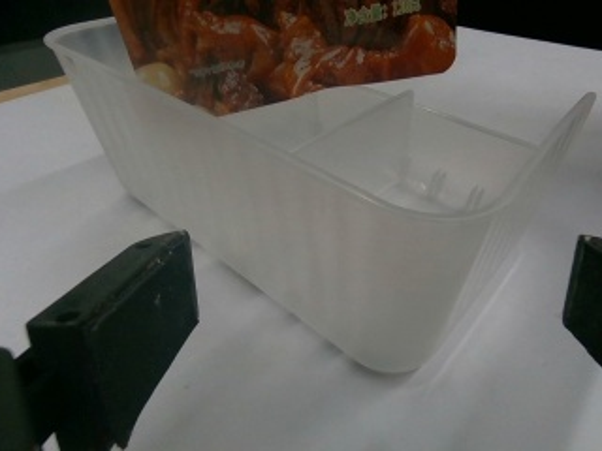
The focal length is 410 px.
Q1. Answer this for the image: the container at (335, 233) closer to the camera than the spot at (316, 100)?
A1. Yes.

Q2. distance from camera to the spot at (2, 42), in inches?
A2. 57.8 inches.

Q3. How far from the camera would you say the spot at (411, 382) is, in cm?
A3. 16.4 centimeters.

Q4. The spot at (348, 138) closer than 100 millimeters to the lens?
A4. No.

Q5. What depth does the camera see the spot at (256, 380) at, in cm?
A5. 17.0 centimeters.

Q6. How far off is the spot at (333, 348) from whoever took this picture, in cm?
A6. 17.9 centimeters.

